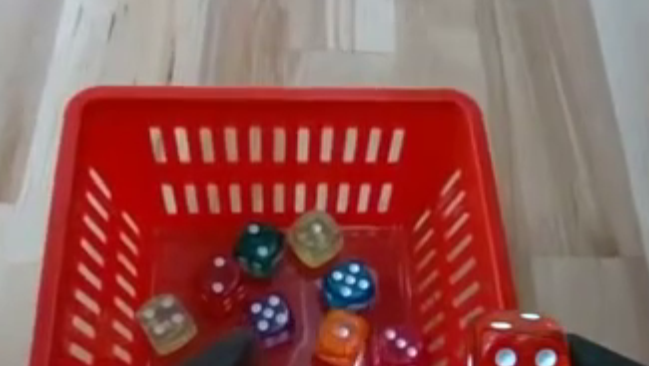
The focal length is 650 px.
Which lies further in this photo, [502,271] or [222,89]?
[222,89]

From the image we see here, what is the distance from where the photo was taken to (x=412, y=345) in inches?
7.67

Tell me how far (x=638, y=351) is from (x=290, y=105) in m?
0.141

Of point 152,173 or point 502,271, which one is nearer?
point 502,271

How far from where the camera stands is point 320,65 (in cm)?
26.4

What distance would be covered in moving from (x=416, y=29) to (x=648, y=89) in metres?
0.099

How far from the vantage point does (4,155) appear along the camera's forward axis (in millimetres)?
234

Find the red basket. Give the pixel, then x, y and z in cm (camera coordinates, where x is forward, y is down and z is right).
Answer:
(284, 195), at (21.3, 0.4, -1.3)

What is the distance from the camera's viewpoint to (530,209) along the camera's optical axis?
0.773 ft

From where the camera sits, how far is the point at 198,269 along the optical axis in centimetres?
21.0

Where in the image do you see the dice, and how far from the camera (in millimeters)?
[522, 365], 94 millimeters

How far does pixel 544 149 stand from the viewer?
0.819ft

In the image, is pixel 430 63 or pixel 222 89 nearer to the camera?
pixel 222 89

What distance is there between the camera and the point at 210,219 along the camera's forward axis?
0.716 ft

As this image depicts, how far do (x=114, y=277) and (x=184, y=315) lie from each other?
2.4 centimetres

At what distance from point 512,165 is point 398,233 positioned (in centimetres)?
5.5

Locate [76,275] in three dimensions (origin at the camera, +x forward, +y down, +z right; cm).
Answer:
(16.2, 2.3, -6.2)

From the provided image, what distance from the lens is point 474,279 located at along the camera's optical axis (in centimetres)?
17.1

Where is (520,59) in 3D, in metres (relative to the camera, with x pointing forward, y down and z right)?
(0.272, -0.051, 0.081)
